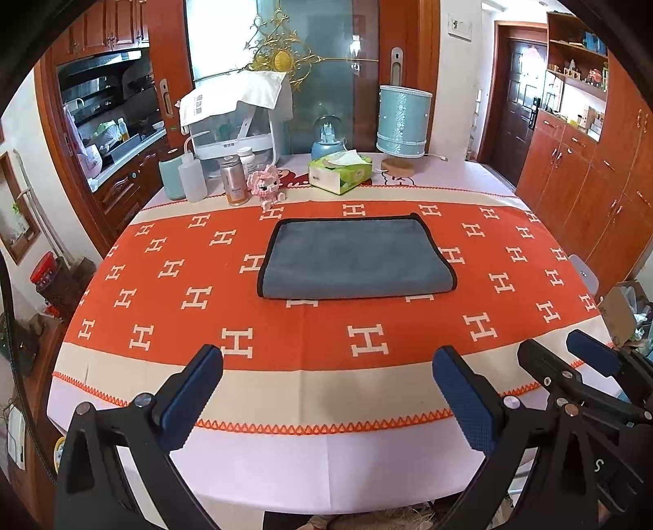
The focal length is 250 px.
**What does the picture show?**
A fisheye view of a home with a table covered by an orange and cream H-patterned cloth, a folded grey cloth item in the middle, household items at the back, and black robot grippers in front.

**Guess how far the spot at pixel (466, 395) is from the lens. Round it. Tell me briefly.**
Maybe 8cm.

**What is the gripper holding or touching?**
The grippers do not appear to be holding anything.

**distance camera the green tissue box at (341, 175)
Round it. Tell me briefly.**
I'd say 52cm.

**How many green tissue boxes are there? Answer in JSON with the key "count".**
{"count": 1}

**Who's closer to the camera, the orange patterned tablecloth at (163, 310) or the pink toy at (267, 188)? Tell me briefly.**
The orange patterned tablecloth is nearer the lens.

